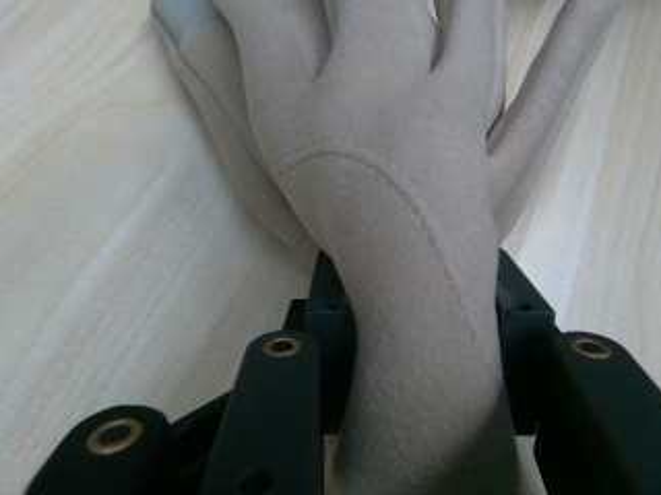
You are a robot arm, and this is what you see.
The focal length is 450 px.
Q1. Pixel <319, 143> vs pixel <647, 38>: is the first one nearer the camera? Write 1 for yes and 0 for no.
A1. 1

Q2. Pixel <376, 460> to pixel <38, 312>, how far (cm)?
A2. 9.1 cm

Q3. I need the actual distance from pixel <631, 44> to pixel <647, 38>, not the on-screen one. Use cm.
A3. 1.1 cm

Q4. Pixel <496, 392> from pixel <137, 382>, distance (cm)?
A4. 8.4 cm

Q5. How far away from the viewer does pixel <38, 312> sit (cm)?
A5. 11.5 cm

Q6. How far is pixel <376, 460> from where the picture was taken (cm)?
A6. 7.3 cm

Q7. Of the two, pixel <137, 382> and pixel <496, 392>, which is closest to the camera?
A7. Pixel <496, 392>

